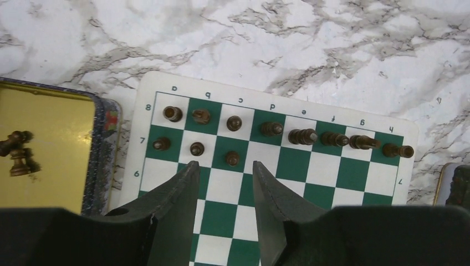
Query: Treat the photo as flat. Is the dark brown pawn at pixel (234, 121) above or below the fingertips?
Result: above
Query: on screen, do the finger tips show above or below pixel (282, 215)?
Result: above
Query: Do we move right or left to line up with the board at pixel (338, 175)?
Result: right
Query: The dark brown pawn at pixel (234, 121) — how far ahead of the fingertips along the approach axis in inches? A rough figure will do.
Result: roughly 3 inches
